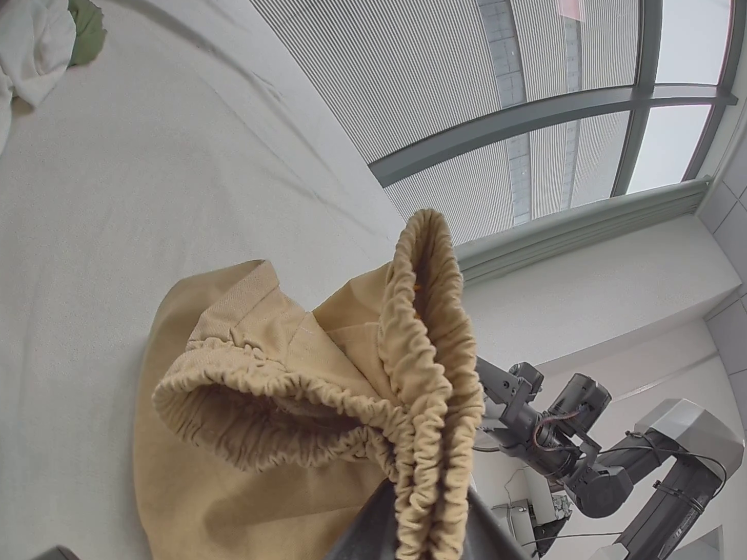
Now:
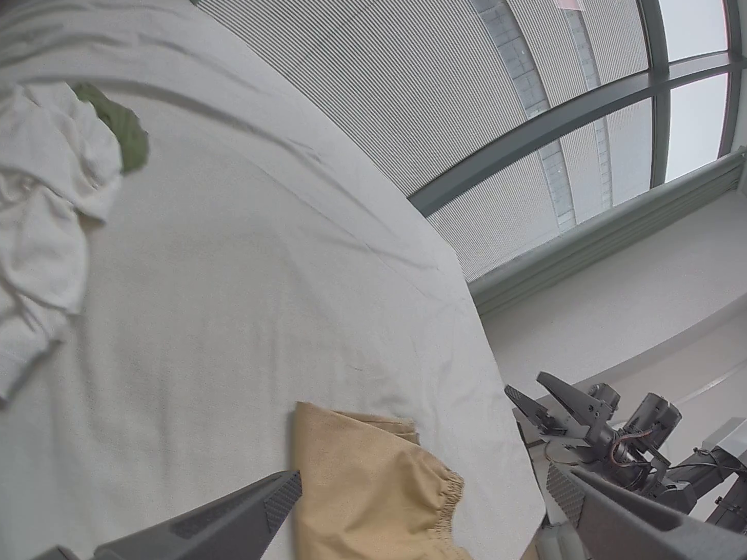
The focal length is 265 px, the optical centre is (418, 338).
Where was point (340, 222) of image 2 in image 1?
[287, 162]
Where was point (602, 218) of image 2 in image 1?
[556, 218]
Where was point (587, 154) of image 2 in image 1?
[554, 153]
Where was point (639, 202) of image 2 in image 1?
[597, 208]
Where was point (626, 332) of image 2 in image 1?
[565, 330]
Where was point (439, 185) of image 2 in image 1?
[400, 158]
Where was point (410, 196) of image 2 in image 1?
[370, 163]
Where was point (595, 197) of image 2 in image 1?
[554, 196]
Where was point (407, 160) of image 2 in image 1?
[373, 126]
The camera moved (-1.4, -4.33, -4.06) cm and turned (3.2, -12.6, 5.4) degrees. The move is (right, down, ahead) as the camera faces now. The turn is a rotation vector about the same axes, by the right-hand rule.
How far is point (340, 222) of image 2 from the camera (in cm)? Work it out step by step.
In image 1: (287, 162)
Lens distortion: too large to triangulate
Estimated depth ≈ 51.5 cm
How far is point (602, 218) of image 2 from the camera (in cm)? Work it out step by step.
In image 1: (556, 218)
Lens distortion: too large to triangulate
Estimated depth ≈ 141.7 cm
